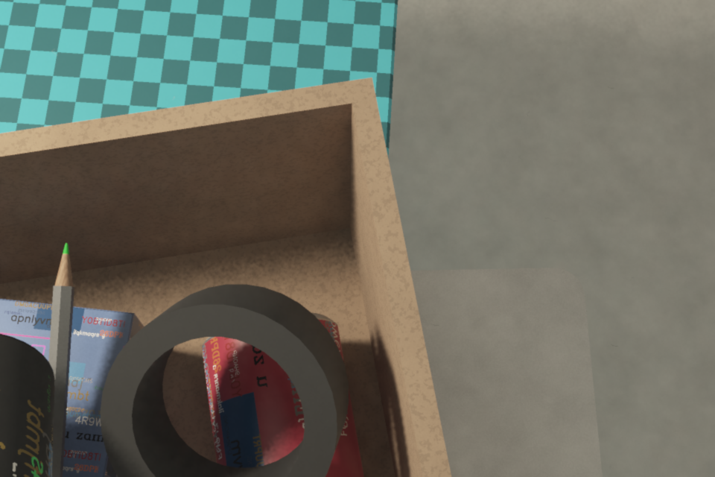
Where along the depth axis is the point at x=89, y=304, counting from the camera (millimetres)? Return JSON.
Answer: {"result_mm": 613}
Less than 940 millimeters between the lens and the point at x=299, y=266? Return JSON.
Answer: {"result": true}
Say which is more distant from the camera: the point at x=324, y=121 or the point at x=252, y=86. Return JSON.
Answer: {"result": "point at x=252, y=86"}
